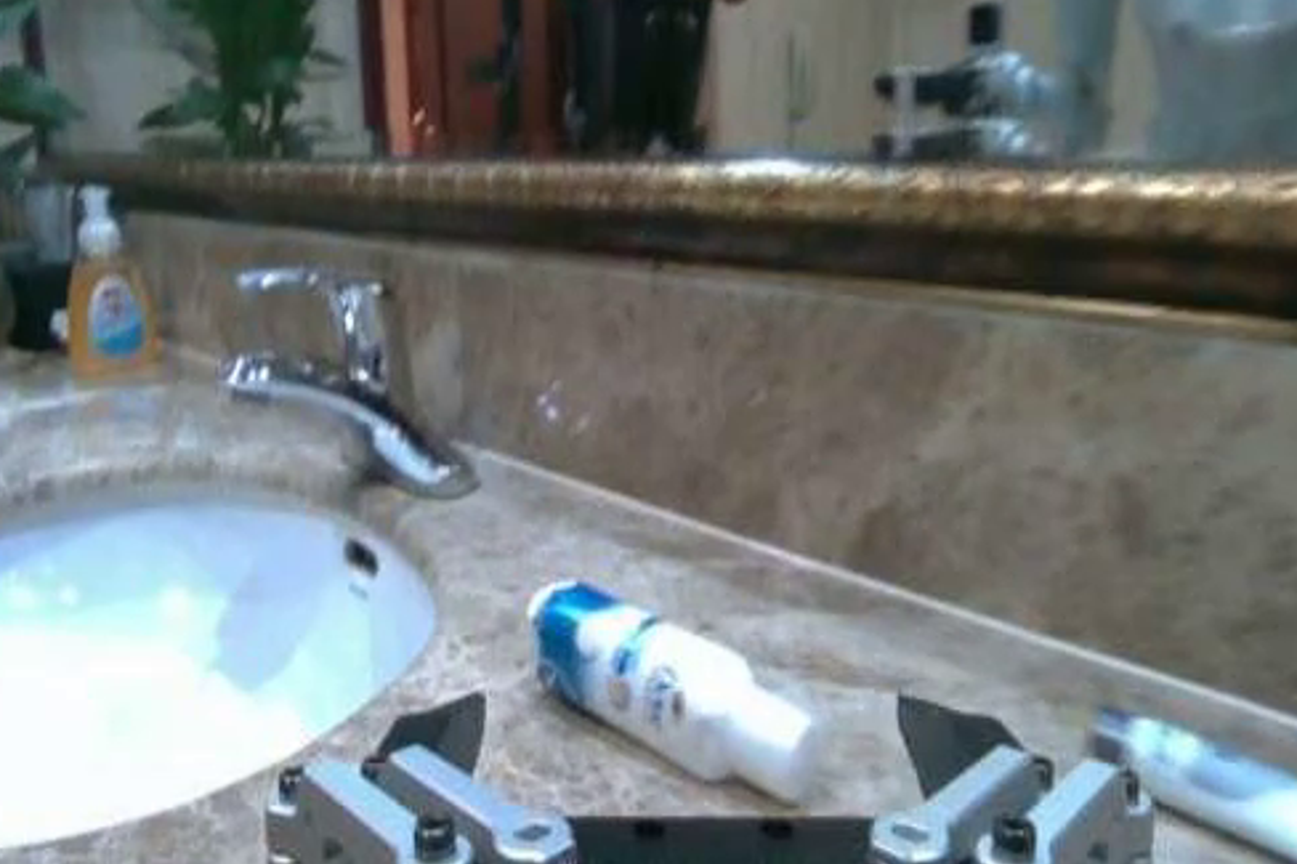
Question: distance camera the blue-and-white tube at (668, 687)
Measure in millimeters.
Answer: 356 mm

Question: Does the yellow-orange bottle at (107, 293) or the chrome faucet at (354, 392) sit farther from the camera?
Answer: the yellow-orange bottle

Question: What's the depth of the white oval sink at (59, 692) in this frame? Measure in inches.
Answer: 18.9 in

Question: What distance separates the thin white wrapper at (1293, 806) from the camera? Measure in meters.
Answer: 0.302 m

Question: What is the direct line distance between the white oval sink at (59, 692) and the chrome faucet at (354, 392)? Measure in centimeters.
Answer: 22.9 cm

